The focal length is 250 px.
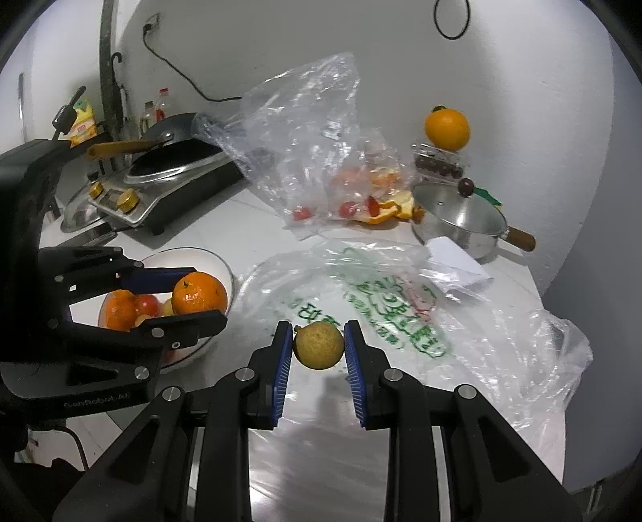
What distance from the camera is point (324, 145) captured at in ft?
1.16

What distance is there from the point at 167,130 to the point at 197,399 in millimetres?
604

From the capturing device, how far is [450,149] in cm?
40.6

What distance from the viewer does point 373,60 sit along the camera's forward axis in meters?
0.43

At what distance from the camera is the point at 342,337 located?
4.71 inches

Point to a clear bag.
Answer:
(305, 133)

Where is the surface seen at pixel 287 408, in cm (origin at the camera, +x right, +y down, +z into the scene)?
(-2.5, 12.2, 18.0)

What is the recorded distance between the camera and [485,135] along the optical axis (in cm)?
43.7

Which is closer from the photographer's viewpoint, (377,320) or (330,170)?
(377,320)

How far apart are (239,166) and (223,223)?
0.12 m

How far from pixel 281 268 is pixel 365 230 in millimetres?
188

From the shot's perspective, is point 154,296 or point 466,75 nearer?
point 154,296

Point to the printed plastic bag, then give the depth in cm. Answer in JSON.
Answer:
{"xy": [385, 305], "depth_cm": 26.9}

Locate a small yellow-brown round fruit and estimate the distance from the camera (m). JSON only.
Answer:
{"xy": [319, 344], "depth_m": 0.110}

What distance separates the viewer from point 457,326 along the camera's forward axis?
23.3 centimetres

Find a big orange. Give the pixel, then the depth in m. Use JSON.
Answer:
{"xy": [447, 129], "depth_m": 0.374}

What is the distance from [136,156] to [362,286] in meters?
0.61

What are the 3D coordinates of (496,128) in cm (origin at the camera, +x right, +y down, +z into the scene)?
(43.4, -32.3, 41.3)

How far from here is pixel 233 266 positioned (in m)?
0.32

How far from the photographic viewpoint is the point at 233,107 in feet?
2.01

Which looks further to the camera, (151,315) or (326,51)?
(326,51)
